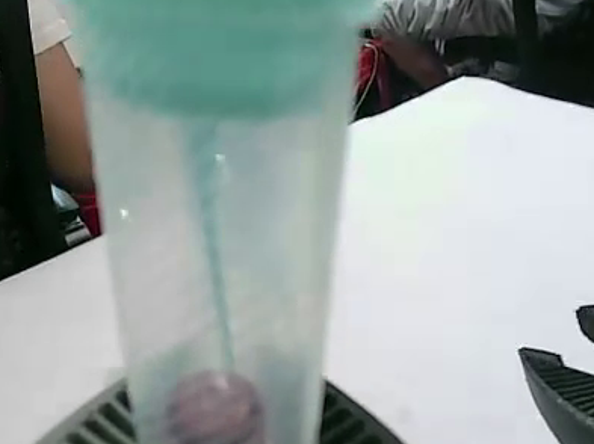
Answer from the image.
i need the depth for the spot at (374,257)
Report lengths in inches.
18.5 inches
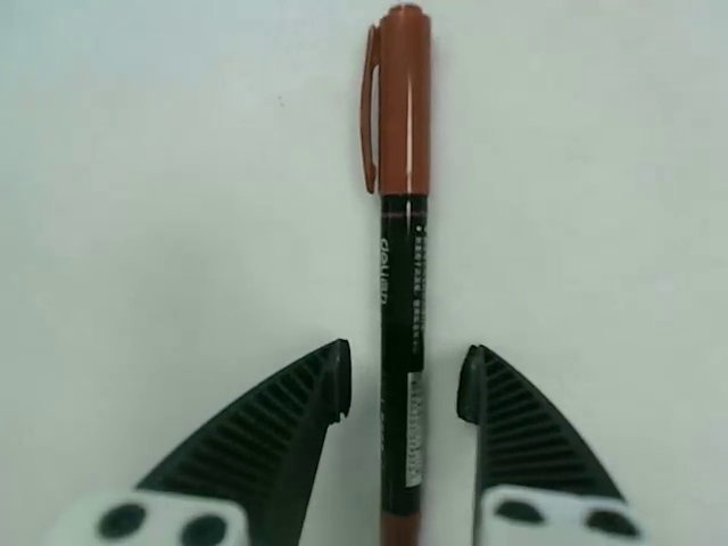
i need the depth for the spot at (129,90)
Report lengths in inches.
6.2 inches
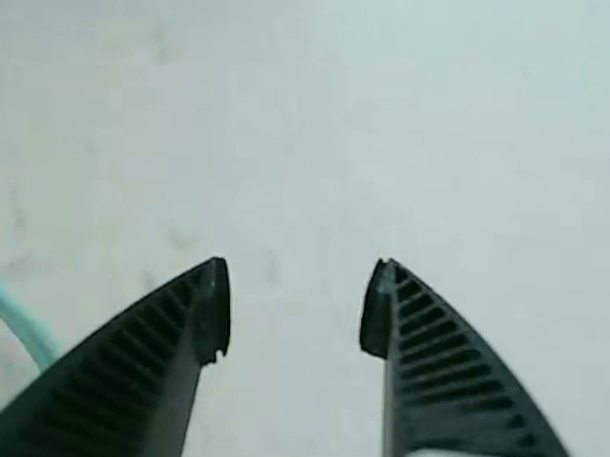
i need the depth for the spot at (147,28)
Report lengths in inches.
14.9 inches
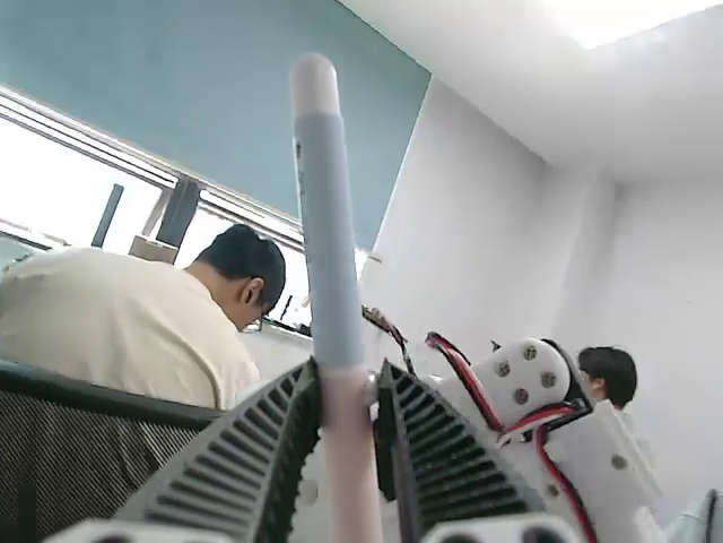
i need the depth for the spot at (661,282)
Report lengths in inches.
120.2 inches
